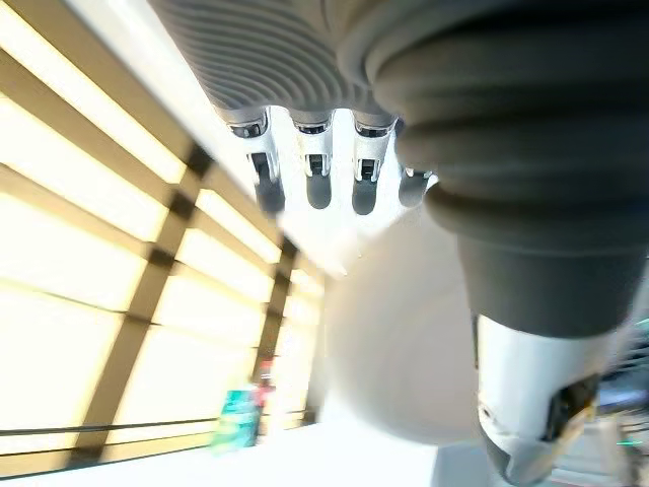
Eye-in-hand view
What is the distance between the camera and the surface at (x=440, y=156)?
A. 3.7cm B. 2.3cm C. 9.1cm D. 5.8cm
D.
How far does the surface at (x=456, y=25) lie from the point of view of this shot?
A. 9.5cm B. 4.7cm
B.
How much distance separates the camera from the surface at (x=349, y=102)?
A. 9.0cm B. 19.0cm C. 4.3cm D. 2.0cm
A.
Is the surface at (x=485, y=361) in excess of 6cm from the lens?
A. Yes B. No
A.
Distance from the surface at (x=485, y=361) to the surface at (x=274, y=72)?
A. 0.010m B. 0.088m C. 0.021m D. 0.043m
B.
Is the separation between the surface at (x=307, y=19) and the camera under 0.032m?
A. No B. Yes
A.
